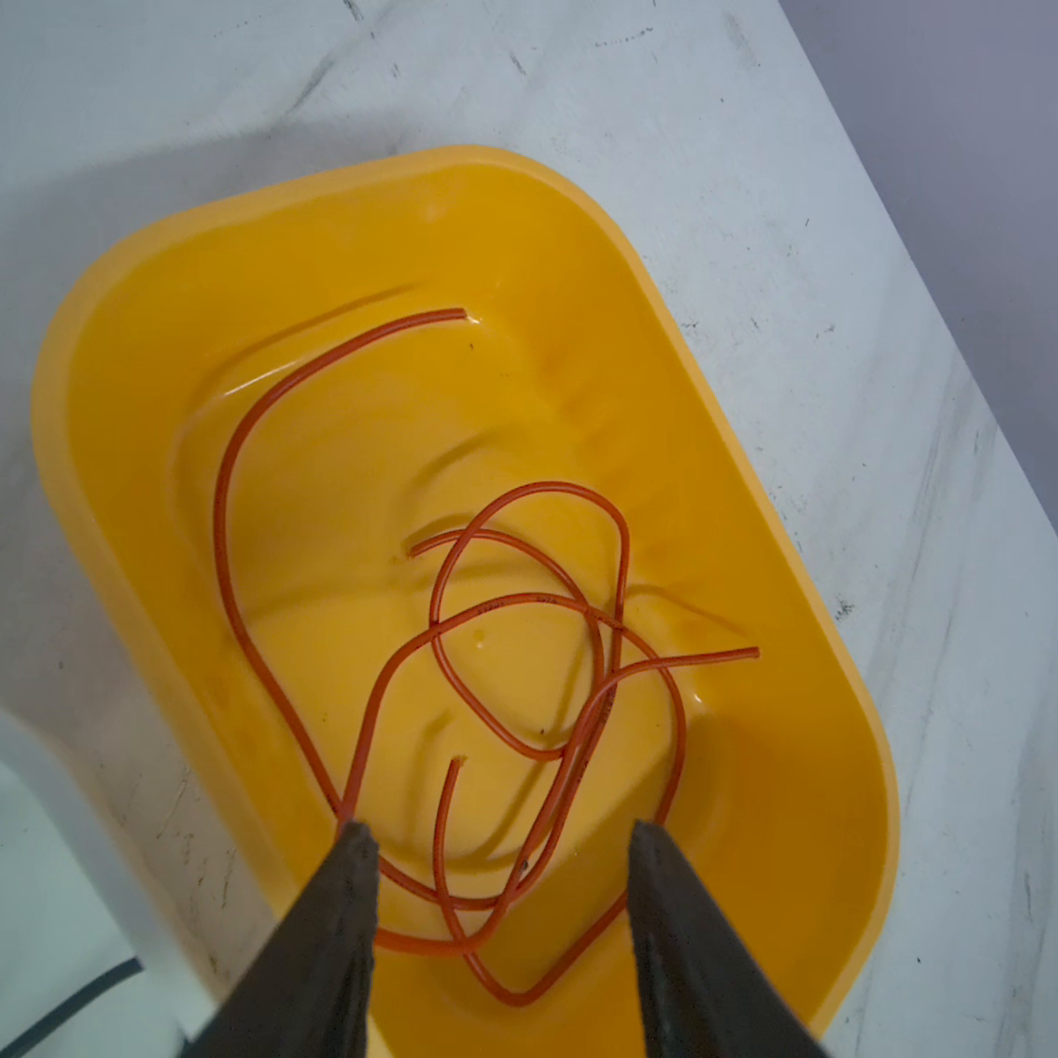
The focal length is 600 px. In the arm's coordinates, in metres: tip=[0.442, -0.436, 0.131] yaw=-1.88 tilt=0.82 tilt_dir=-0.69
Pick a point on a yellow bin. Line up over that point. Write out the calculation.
Yellow bin: at (139, 302)
Going straight down, the gripper lands at: (384, 788)
Error right in the image ≈ -0.071 m
Error up in the image ≈ 0.102 m
Image right, in the arm's axes = (cos(yaw), sin(yaw)) = (cos(-1.88), sin(-1.88)) = (-0.304, -0.953)
Image up, in the arm's axes = (-sin(yaw), cos(yaw)) = (0.953, -0.304)
Move = error right × image right + error up × image up = -0.071 × (-0.304, -0.953) + 0.102 × (0.953, -0.304) = (0.119, 0.037) m
New position = tip + move = (0.442, -0.436) + (0.119, 0.037) = (0.561, -0.399) m
Length of the move = √(0.119² + 0.037²) = 0.125 m
Lined up before moving (within 0.02 m)? 0.125 ≥ 0.02, so no
